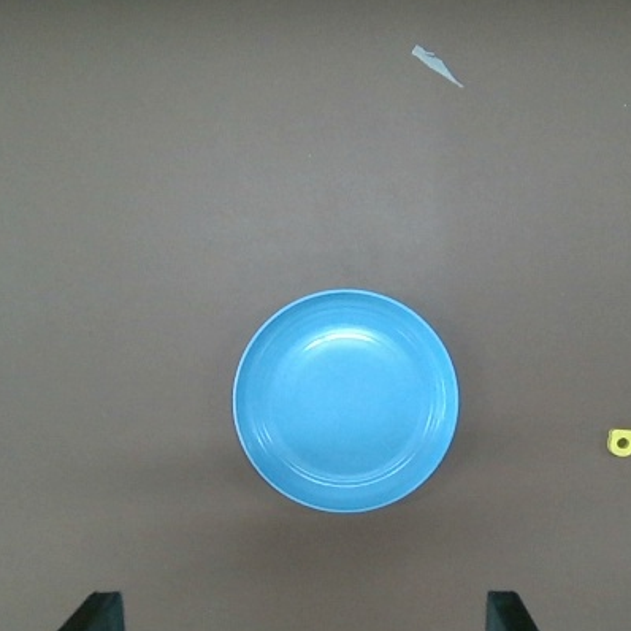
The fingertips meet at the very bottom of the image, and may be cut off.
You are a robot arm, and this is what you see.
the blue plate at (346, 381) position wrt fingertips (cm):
1.0 to the right; 2.0 up; 39.5 forward
